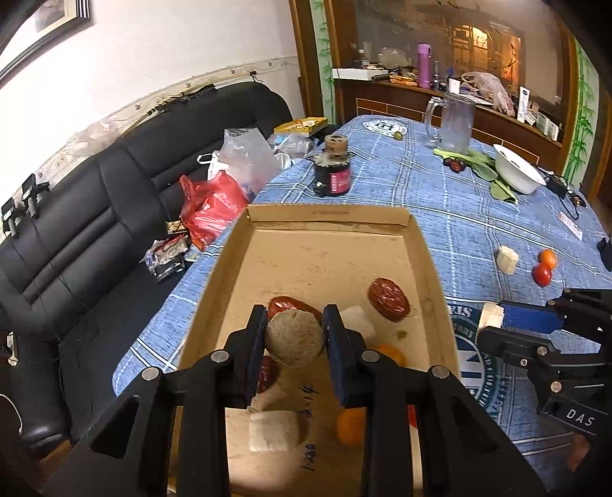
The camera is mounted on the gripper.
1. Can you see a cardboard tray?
Yes
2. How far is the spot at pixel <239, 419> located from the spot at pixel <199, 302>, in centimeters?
Around 10.3 centimeters, point to point.
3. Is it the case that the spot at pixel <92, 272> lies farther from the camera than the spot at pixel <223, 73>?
No
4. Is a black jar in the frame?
Yes
